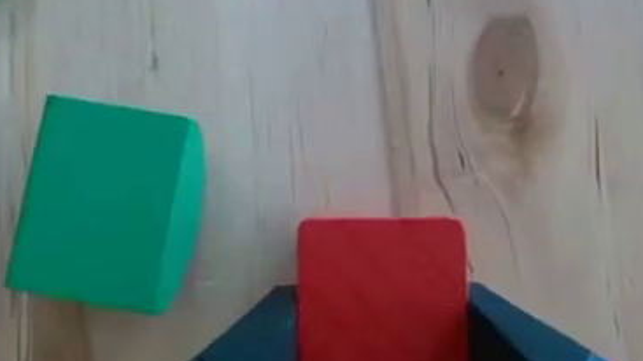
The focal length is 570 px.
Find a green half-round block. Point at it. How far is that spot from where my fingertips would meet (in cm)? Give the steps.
Where the fingertips would meet: at (380, 309), depth ~ 10.9 cm
Green half-round block: at (105, 205), depth ~ 10.8 cm
Forward = object depth - fingertip depth = 10.8 - 10.9 = -0.1 cm
Right of the fingertips ~ -5.2 cm
Down from the fingertips ~ -2.0 cm
Distance = sqrt(forward**2 + right**2 + down**2) = sqrt((-0.1)**2 + (-5.2)**2 + (-2.0)**2) = 5.6 cm
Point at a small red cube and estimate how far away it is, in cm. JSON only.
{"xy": [382, 302], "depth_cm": 9.8}
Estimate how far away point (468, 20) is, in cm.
13.5
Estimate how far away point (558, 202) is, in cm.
13.1
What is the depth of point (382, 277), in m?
0.10
